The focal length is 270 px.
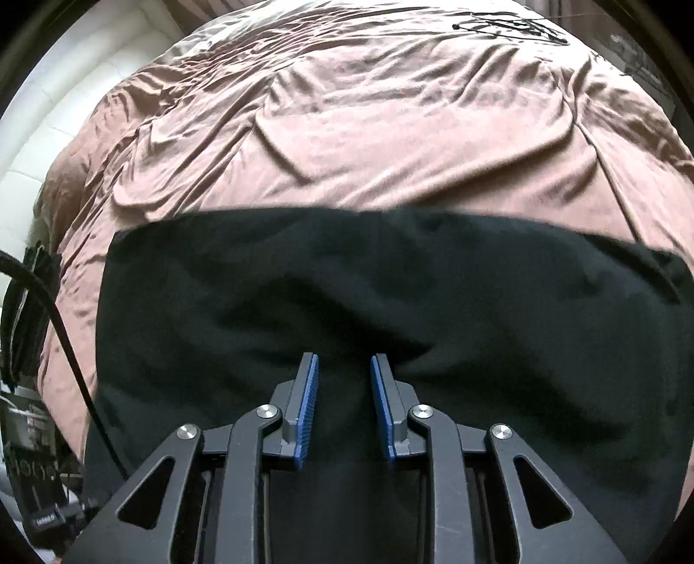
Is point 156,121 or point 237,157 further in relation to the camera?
point 156,121

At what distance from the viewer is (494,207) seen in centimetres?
15.1

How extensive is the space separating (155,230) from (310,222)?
108mm

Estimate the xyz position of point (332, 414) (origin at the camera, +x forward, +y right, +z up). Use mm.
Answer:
(109, -6, -50)

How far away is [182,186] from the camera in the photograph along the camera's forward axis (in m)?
0.242

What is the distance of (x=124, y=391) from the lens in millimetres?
131

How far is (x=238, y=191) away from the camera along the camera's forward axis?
0.213 m

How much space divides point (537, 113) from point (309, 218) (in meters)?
0.245

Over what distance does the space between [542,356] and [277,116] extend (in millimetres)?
314

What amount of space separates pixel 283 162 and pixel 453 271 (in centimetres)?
17.6

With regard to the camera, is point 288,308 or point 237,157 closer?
point 288,308

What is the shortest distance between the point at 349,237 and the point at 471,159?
122mm

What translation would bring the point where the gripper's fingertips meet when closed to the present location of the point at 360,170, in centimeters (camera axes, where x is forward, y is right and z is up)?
(5.8, 1.0, 12.9)

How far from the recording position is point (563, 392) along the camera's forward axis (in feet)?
0.273

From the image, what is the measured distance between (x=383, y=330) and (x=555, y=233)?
0.098 meters

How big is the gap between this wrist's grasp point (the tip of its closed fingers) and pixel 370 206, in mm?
105

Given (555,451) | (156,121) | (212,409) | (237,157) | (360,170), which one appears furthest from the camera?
(156,121)

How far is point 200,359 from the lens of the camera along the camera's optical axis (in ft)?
0.407

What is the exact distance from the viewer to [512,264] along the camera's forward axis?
104 millimetres

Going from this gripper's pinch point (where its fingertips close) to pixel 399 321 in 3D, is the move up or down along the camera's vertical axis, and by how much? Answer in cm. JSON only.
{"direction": "up", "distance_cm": 2.6}

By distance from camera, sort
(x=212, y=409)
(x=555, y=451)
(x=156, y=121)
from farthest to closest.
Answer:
(x=156, y=121) → (x=212, y=409) → (x=555, y=451)

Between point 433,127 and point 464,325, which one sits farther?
point 433,127

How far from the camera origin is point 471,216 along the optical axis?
0.117m

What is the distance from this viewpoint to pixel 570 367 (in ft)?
0.275

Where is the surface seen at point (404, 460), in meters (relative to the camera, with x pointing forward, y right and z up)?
(0.064, 0.016, -0.045)

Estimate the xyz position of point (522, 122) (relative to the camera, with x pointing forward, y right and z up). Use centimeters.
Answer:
(16.8, 15.6, 15.3)

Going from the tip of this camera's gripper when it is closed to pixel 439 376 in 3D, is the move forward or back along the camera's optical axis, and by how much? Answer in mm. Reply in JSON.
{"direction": "back", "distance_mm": 24}
